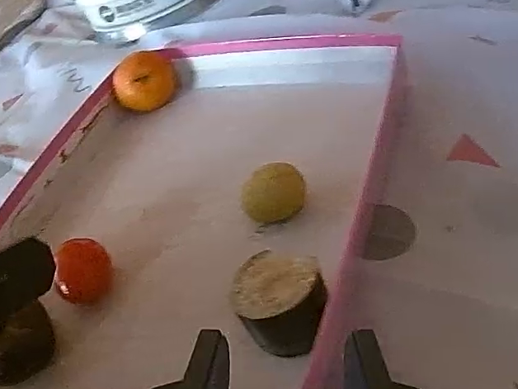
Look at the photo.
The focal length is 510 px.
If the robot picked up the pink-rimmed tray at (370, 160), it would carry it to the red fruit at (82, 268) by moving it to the left in the frame.
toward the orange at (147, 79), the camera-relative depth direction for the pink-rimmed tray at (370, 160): farther
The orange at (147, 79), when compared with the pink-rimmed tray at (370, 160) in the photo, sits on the left.
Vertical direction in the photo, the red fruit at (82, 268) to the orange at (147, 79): up.
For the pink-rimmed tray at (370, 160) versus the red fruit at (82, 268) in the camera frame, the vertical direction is up.
